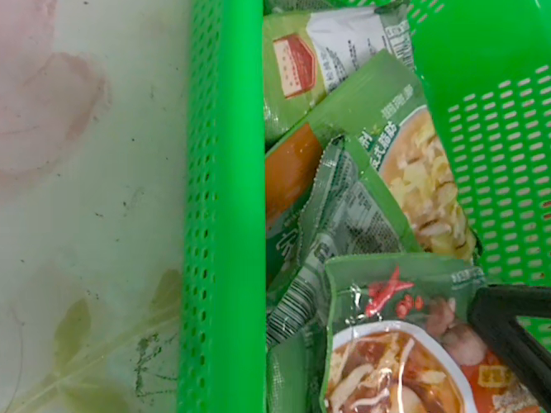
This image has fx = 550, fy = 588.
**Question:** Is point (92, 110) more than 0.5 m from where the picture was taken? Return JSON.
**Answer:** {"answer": false}

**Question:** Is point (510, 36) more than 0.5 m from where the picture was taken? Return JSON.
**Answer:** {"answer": false}

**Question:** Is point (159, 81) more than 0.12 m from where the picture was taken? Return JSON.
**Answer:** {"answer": true}

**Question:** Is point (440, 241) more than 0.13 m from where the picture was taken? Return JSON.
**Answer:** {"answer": true}

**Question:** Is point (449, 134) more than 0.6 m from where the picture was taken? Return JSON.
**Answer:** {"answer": false}

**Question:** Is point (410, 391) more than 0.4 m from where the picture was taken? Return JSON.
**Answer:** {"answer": false}

